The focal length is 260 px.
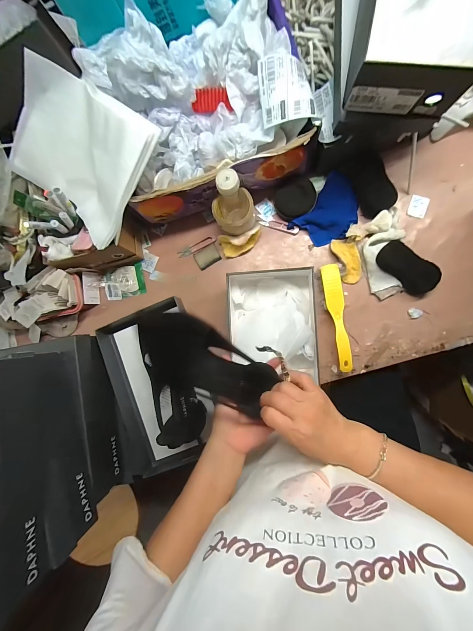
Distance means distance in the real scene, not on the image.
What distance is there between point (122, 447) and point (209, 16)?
83.3cm

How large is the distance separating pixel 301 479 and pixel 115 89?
71.2 cm

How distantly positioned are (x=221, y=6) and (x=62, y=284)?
620 mm

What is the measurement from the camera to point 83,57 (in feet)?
1.600

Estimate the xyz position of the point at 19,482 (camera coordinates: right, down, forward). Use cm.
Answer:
(-26.9, 20.6, 31.9)

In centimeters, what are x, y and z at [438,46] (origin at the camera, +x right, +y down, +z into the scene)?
(29.4, -39.2, 37.6)

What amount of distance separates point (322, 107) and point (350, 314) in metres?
0.415

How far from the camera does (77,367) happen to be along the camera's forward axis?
46.7 cm

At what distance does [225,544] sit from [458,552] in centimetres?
18.6

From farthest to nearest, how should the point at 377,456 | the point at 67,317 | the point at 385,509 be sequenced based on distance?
the point at 67,317 > the point at 377,456 > the point at 385,509

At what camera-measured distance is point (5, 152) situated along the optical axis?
0.562 meters

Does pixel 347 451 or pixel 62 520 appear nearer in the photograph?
pixel 347 451

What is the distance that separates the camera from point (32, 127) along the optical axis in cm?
55.0

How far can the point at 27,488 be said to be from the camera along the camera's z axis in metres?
0.331

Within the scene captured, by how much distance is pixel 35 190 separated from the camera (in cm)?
58.4

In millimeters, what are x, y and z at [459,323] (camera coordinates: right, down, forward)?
(464, 16, 536)

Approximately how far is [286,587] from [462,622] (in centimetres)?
10.7

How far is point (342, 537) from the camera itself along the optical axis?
0.220 meters

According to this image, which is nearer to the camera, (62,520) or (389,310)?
(62,520)

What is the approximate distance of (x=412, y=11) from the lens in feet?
1.223

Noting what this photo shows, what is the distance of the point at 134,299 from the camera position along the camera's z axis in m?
0.659

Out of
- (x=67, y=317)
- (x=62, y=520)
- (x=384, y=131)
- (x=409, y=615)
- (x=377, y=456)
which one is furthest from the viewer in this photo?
(x=67, y=317)

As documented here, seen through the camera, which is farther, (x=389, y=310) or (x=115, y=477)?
(x=389, y=310)
